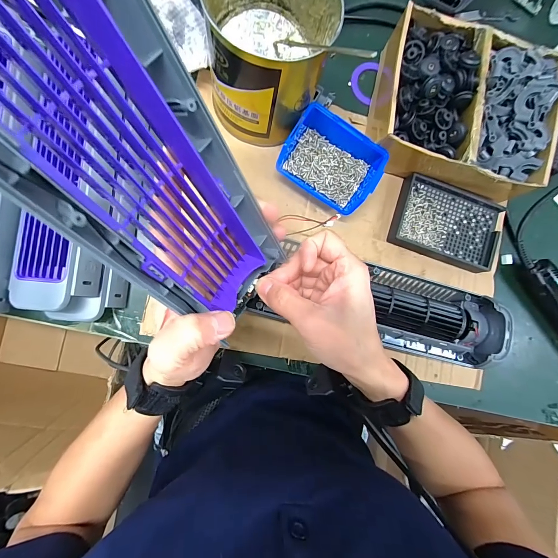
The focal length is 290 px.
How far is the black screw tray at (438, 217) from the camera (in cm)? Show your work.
Endpoints: (396, 206), (497, 241)
Real size ≈ 14.2 cm
Size in pixels = sqrt((497 - 396)^2 + (241 - 206)^2) = 107 px
Depth = focal length * real size / size in pixels = 290 * 14.2 / 107 = 38.5 cm
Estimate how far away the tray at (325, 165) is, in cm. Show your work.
Endpoints: (290, 133), (374, 190)
Real size ≈ 12.2 cm
Size in pixels = sqrt((374 - 290)^2 + (190 - 133)^2) = 102 px
Depth = focal length * real size / size in pixels = 290 * 12.2 / 102 = 34.7 cm
